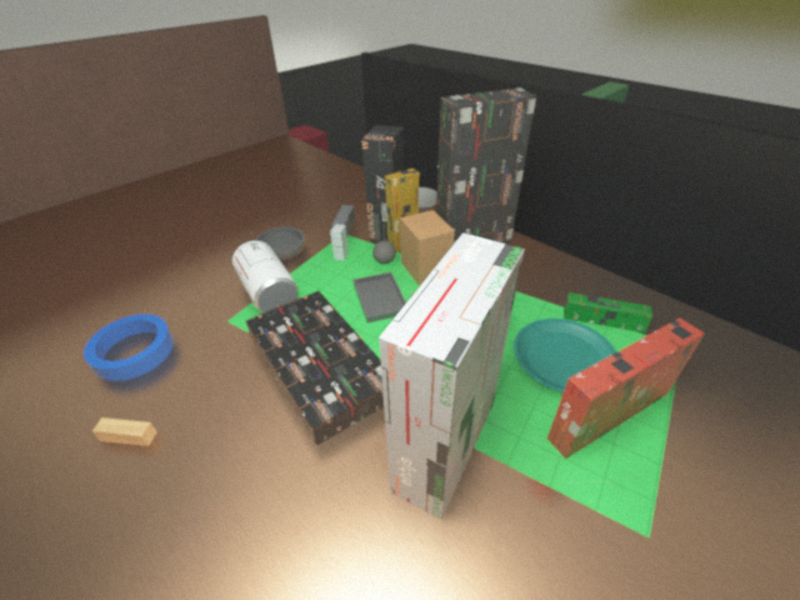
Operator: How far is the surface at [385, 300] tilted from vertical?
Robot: 90°
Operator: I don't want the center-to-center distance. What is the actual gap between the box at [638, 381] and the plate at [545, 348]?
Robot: 0.4 inches
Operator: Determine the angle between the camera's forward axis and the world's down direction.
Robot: 50°
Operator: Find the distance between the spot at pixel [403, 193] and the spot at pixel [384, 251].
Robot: 3.9 inches
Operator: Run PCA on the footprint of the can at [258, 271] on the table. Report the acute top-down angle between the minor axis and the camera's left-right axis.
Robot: 31°
